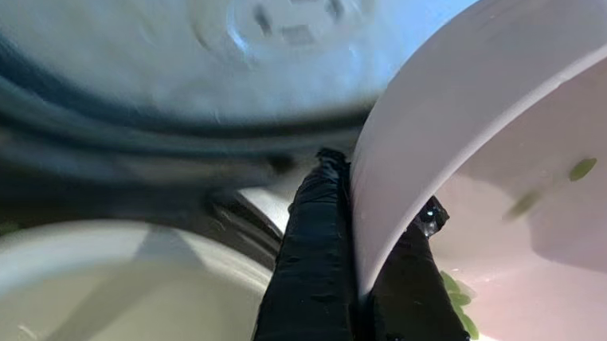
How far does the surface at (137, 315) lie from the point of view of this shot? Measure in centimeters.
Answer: 22.8 centimeters
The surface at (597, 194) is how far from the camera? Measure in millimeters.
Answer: 159 millimeters
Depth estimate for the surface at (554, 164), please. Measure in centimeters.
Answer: 15.5 centimeters
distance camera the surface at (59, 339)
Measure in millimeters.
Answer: 213 millimeters
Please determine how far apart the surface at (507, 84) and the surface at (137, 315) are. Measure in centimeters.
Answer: 19.5 centimeters
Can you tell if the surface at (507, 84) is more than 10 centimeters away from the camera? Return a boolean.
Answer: false
